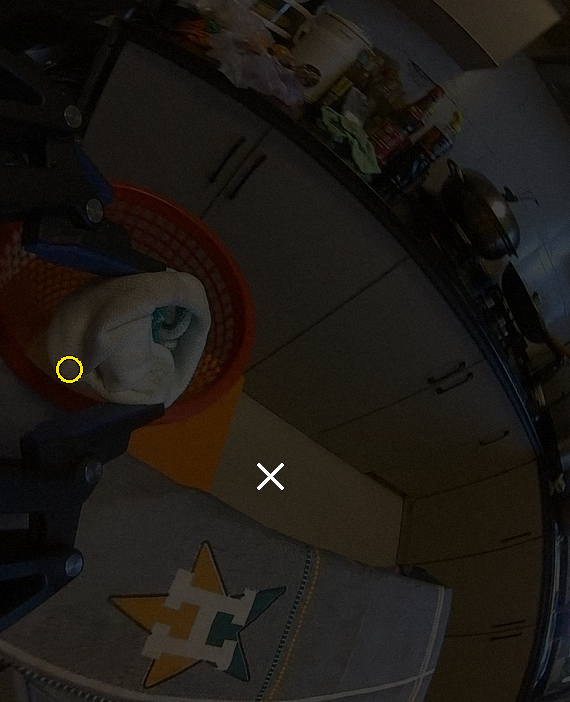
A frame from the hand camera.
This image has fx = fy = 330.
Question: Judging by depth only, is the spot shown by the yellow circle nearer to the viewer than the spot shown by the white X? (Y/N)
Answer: Y.

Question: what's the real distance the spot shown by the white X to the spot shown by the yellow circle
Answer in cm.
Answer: 106.0 cm.

